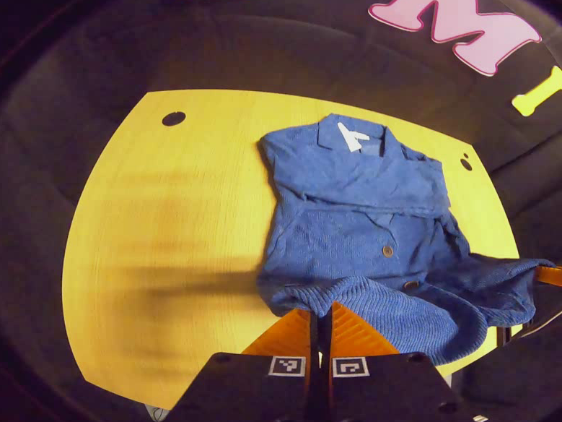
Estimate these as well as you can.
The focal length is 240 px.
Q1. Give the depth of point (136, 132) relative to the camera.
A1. 434 millimeters

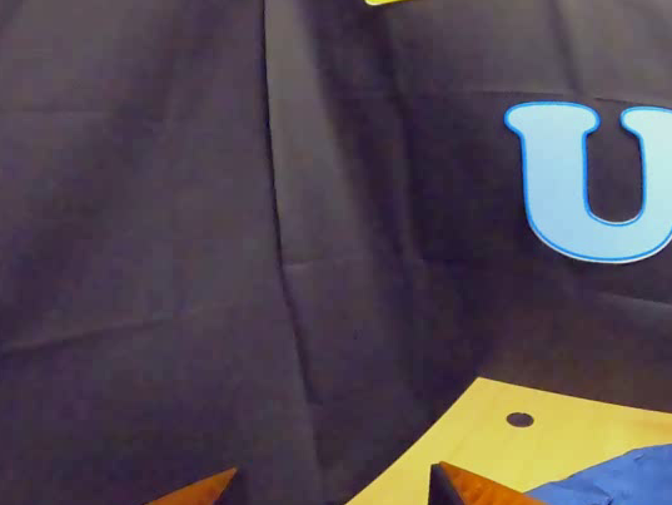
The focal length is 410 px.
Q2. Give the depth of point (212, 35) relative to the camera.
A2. 649 millimeters

